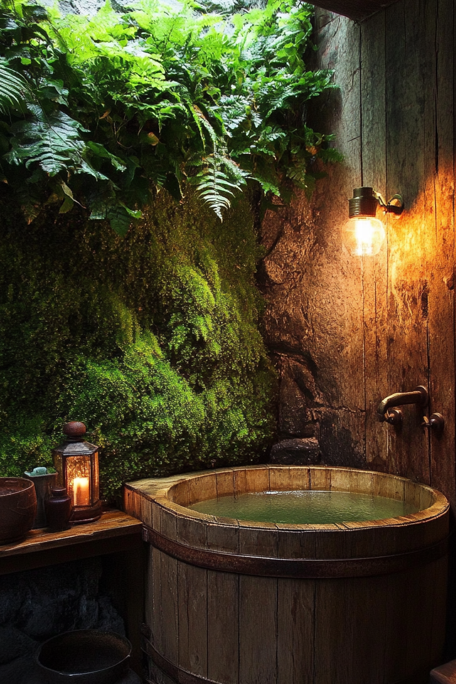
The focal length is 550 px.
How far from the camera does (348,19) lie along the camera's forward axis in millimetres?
3359

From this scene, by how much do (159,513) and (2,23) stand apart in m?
2.37

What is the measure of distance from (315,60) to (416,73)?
947 millimetres

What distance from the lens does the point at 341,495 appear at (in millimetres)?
3152

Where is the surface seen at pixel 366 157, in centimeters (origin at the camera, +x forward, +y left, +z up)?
(324, -82, 108)

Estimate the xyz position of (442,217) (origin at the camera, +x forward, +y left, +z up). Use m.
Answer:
(2.77, -1.08, 0.63)

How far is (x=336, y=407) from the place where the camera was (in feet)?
11.4

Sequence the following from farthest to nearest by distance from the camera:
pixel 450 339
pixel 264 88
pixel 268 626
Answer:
pixel 264 88 → pixel 450 339 → pixel 268 626

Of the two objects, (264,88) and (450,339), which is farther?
(264,88)

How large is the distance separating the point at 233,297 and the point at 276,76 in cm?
138

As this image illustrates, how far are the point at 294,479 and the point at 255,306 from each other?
1163mm

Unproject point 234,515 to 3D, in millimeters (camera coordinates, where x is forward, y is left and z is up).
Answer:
(2803, -32, -883)

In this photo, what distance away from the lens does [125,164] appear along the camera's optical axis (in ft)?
9.34

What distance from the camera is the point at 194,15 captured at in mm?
3564

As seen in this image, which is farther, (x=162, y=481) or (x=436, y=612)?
(x=162, y=481)

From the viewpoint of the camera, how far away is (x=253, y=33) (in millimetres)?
3465

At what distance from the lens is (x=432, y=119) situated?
9.27ft

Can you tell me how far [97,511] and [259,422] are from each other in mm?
1222

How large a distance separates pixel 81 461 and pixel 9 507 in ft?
1.47

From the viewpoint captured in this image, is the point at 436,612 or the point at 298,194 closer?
the point at 436,612

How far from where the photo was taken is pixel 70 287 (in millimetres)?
2954

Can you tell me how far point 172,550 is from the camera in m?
2.49

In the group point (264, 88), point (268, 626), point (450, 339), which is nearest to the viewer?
point (268, 626)
